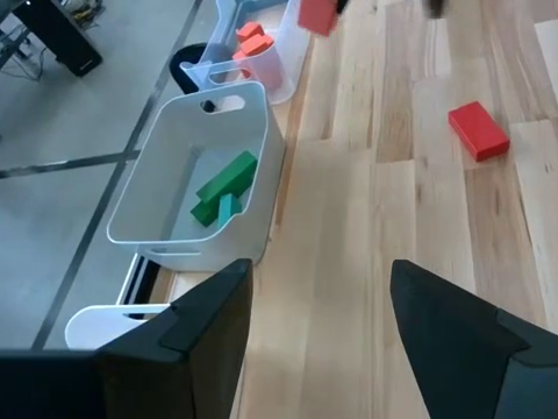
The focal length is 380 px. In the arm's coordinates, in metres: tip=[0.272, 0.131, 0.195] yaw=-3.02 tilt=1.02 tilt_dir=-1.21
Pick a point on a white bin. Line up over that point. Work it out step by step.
White bin: pixel (197, 140)
Where the gripper would land: (418, 399)
Offset right in the image ≈ -0.214 m
Offset up in the image ≈ 0.312 m
Image right, in the arm's axes = (cos(yaw), sin(yaw)) = (cos(-3.02), sin(-3.02)) = (-0.993, -0.121)
Image up, in the arm's axes = (-sin(yaw), cos(yaw)) = (0.121, -0.993)
Move = offset right × image right + offset up × image up = -0.214 × (-0.993, -0.121) + 0.312 × (0.121, -0.993) = (0.250, -0.284) m
Goal = tip + move = (0.272, 0.131) + (0.250, -0.284) = (0.522, -0.153) m
Length of the move = √(0.250² + (-0.284)²) = 0.378 m
Lined up to begin with (within 0.02 m)? 0.378 ≥ 0.02, so no
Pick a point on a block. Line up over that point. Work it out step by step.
Block: pixel (484, 139)
Where the gripper would land: (418, 399)
Offset right in the image ≈ 0.101 m
Offset up in the image ≈ 0.209 m
Image right, in the arm's axes = (cos(yaw), sin(yaw)) = (cos(-3.02), sin(-3.02)) = (-0.993, -0.121)
Image up, in the arm's axes = (-sin(yaw), cos(yaw)) = (0.121, -0.993)
Move = offset right × image right + offset up × image up = 0.101 × (-0.993, -0.121) + 0.209 × (0.121, -0.993) = (-0.075, -0.220) m
Goal = tip + move = (0.272, 0.131) + (-0.075, -0.220) = (0.197, -0.089) m
Length of the move = √((-0.075)² + (-0.220)²) = 0.232 m
Lined up to begin with (within 0.02 m)? 0.232 ≥ 0.02, so no
